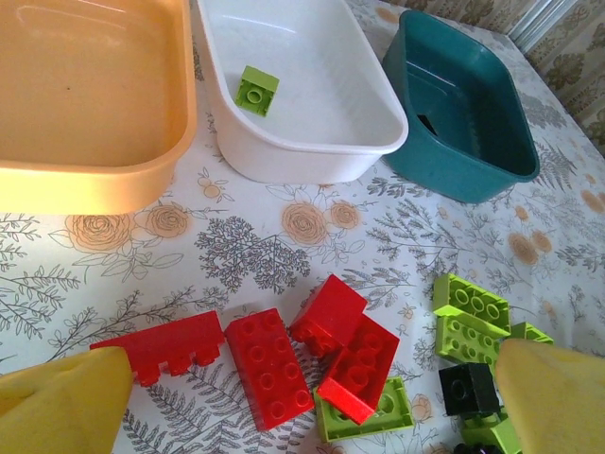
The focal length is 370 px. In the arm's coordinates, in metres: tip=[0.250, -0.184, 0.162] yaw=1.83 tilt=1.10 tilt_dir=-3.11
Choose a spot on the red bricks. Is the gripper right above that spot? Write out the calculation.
Red bricks: at (269, 365)
Where the gripper would land: (209, 427)
Offset right in the picture ≈ 0.027 m
Offset up in the picture ≈ 0.031 m
Picture right, in the arm's axes = (cos(yaw), sin(yaw)) = (cos(1.83), sin(1.83)) = (-0.256, 0.967)
Picture up, in the arm's axes = (-sin(yaw), cos(yaw)) = (-0.967, -0.256)
Move = offset right × picture right + offset up × picture up = 0.027 × (-0.256, 0.967) + 0.031 × (-0.967, -0.256) = (-0.037, 0.018) m
New position = tip + move = (0.250, -0.184) + (-0.037, 0.018) = (0.213, -0.166) m
Length of the move = √((-0.037)² + 0.018²) = 0.041 m
Lined up (within 0.02 m)? 0.041 ≥ 0.02, so no
